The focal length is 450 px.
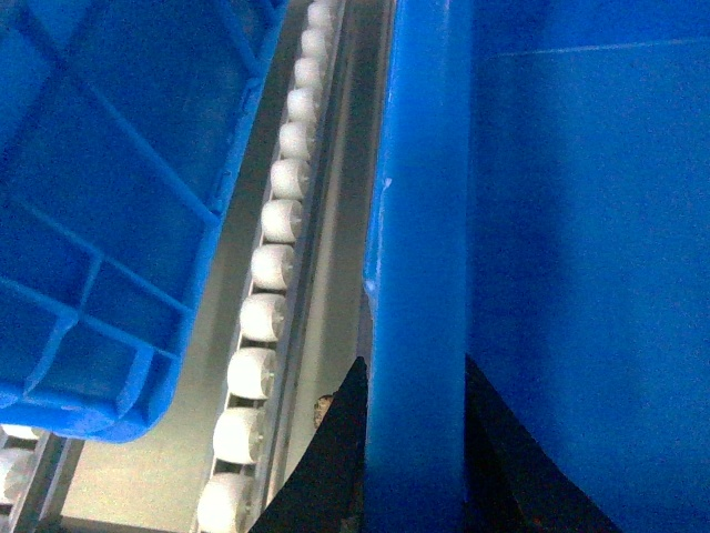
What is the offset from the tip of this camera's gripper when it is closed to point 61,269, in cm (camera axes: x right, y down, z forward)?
(-12.8, -2.5, 7.5)

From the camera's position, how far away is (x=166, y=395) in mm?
249

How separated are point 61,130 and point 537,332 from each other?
0.227m

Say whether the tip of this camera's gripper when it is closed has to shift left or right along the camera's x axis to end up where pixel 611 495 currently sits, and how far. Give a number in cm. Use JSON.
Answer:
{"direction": "right", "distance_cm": 10.2}

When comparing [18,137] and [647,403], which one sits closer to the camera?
[18,137]

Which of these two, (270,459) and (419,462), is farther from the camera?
(270,459)

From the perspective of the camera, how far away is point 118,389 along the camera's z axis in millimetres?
222

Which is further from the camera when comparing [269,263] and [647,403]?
[269,263]

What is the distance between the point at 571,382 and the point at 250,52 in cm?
31.6

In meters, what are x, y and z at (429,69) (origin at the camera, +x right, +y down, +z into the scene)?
(0.013, -0.041, 0.089)

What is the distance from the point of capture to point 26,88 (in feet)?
0.514

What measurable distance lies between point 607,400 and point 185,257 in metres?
0.243

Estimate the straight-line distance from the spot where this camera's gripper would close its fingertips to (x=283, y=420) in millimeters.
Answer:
178

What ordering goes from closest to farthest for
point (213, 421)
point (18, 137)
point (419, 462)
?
point (419, 462) < point (18, 137) < point (213, 421)

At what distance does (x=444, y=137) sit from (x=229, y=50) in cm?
28.8

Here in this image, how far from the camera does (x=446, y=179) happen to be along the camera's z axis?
8.0 cm

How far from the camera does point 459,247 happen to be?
2.98 inches

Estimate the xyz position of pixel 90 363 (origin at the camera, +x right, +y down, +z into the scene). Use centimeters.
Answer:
(-12.2, 3.9, 19.7)

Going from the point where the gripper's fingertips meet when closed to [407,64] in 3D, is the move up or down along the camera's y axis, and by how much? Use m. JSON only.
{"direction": "up", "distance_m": 0.065}

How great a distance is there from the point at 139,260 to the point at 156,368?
62mm

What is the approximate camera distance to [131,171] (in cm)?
21.2

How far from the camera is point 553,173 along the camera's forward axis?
0.823 ft

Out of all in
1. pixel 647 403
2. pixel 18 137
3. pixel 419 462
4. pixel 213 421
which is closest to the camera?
pixel 419 462

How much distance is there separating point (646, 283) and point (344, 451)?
217 mm

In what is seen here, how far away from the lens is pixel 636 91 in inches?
10.11

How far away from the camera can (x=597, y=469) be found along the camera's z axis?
0.204 metres

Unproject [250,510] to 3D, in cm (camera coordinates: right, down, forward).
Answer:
(-5.9, 11.9, 22.6)
